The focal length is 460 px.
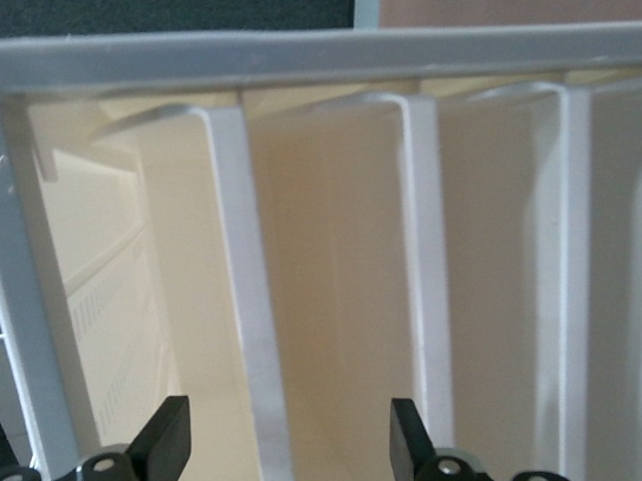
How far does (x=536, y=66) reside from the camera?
6.51 inches

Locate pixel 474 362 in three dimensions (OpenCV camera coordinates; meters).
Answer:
(0.070, 0.055, 0.206)

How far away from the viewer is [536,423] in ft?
0.703

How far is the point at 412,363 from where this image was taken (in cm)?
17.9

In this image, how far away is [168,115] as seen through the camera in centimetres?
14.3

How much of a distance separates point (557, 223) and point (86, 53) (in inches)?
7.26

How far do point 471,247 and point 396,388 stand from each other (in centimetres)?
6.9

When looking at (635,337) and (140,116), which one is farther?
(635,337)

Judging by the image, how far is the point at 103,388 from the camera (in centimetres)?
17.0

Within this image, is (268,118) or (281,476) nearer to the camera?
(281,476)

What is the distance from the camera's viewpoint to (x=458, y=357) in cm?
20.1

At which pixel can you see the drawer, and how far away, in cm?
(260, 325), 14.5 cm

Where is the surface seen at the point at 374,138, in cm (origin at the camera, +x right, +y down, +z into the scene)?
(2.1, -4.0, 18.3)

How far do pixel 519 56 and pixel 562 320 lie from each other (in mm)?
113

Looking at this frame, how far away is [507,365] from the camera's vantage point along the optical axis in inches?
8.36

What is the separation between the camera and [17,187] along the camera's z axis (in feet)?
0.405

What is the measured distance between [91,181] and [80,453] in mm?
127

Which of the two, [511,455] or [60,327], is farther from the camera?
[511,455]
